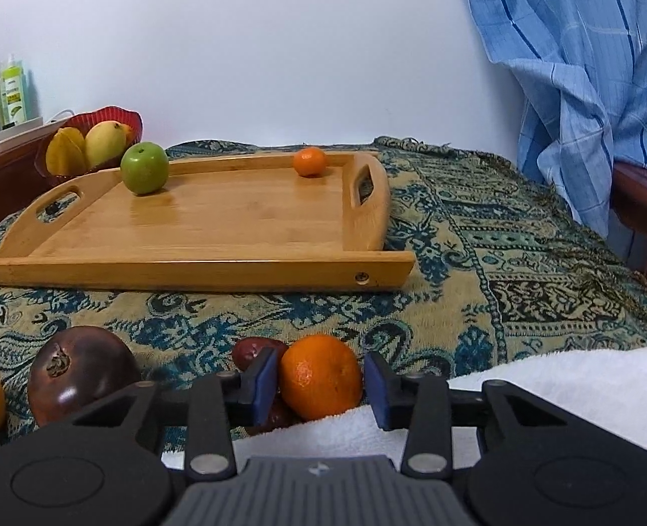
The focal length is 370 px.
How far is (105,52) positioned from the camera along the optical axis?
665mm

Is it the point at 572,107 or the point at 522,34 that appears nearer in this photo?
the point at 572,107

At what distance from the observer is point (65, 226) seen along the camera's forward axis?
337 mm

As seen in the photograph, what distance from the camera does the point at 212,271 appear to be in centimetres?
22.8

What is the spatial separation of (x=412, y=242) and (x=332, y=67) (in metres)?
0.545

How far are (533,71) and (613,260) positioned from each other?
1.233ft

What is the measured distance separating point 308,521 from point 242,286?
0.199m

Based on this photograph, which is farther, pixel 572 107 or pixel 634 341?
pixel 572 107

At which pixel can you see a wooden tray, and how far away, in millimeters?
(194, 268), 227 millimeters

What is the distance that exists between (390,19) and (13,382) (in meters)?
0.793

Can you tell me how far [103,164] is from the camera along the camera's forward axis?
53.1 cm

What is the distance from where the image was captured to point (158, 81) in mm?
703

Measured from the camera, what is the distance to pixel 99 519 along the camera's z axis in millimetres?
37

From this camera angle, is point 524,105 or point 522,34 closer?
point 522,34

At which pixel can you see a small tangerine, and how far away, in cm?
(309, 162), 39.5 cm

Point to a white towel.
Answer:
[549,377]

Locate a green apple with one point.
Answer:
(143, 168)

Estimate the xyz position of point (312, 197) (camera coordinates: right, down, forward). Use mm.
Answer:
(-11, -63, 355)

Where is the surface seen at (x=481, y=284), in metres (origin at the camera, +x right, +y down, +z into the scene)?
(0.109, 0.014, 0.241)

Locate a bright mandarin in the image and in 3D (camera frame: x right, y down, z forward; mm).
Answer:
(321, 376), at (-1, 48, 152)

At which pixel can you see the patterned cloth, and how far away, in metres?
[474,268], 0.258 metres

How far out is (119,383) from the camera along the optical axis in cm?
14.6

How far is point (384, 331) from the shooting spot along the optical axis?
0.207 m
